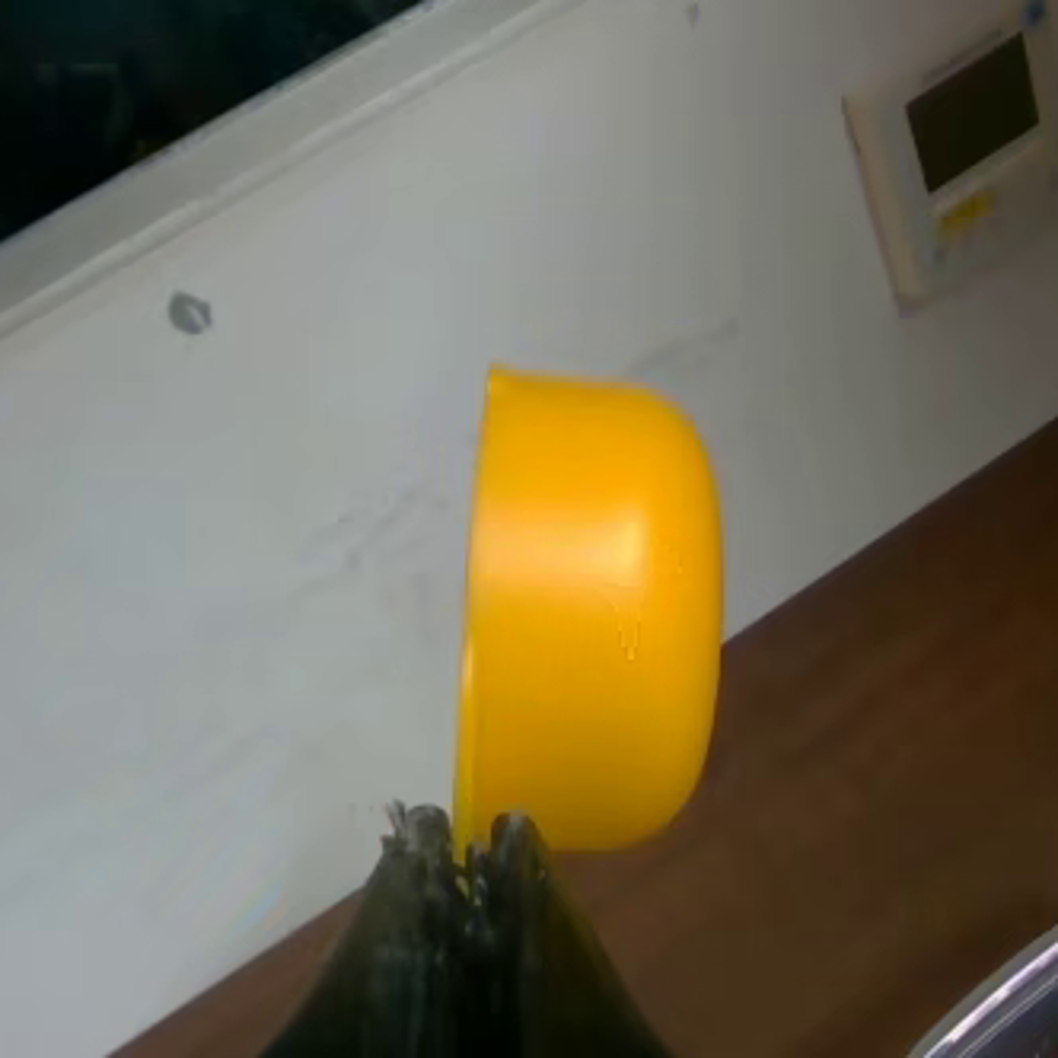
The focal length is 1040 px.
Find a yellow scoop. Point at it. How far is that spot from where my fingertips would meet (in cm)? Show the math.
Where the fingertips would meet: at (479, 862), depth: about 9.5 cm
Yellow scoop: at (594, 613), depth: about 10.7 cm
Ahead = object depth - fingertip depth = 10.7 - 9.5 = 1.2 cm
Right of the fingertips: about 1.2 cm
Down from the fingertips: about -2.1 cm
Straight-line distance = sqrt(ahead^2 + right^2 + down^2) = sqrt(1.2^2 + 1.2^2 + (-2.1)^2) = 2.7 cm
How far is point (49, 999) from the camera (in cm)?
55.9
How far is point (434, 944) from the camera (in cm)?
6.9
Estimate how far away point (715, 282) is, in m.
0.550
